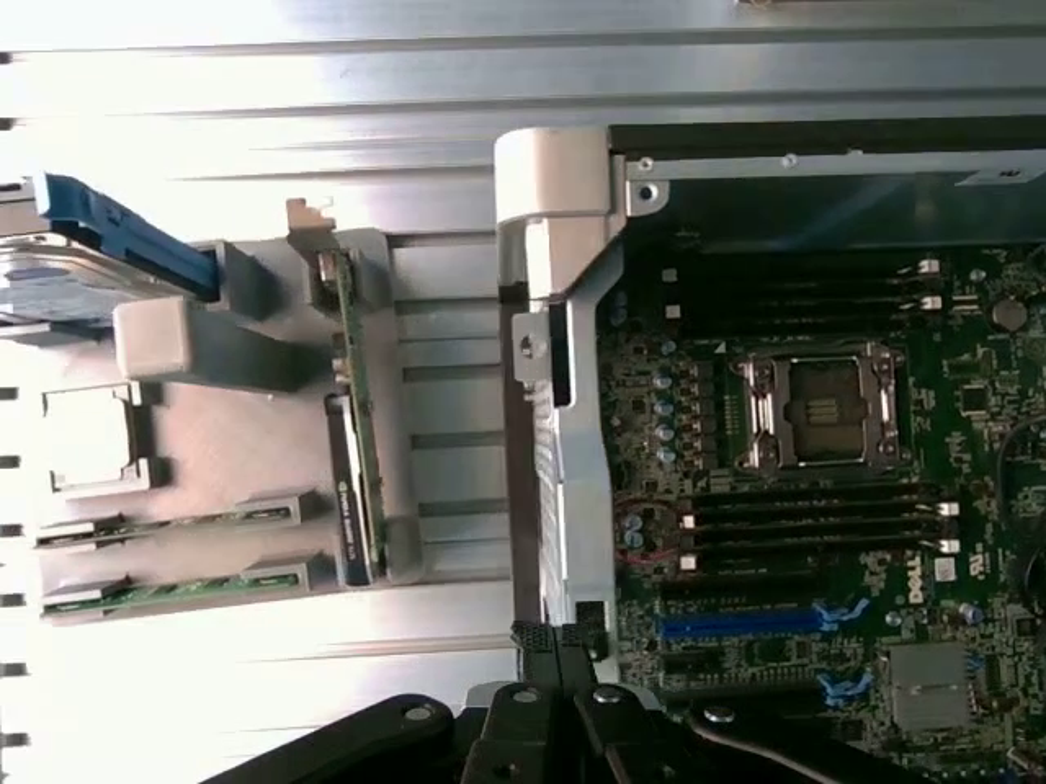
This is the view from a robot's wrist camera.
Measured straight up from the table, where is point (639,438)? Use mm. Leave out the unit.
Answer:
18
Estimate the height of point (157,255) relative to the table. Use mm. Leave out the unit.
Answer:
99
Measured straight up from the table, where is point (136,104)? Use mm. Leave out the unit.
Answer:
0
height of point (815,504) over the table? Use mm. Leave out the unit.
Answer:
19
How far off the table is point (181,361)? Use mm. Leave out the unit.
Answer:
148
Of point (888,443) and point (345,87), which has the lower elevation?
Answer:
point (345,87)
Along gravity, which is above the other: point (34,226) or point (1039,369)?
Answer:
point (34,226)
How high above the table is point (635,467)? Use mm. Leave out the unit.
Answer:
18
